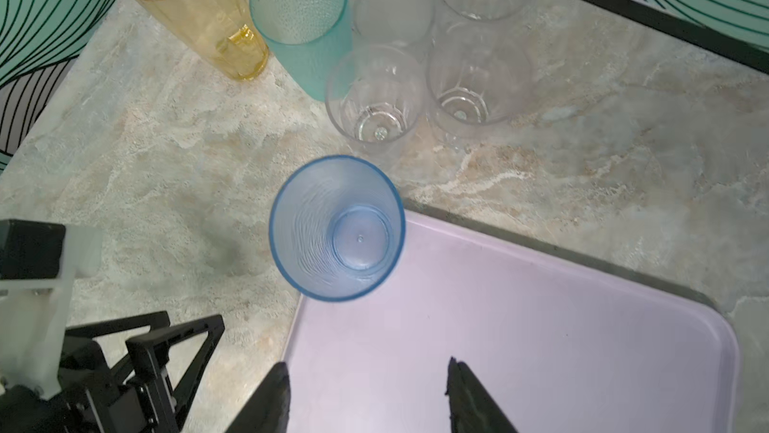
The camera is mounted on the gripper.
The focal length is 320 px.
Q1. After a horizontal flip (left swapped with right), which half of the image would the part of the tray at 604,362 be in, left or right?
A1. left

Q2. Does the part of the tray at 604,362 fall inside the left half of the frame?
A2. no

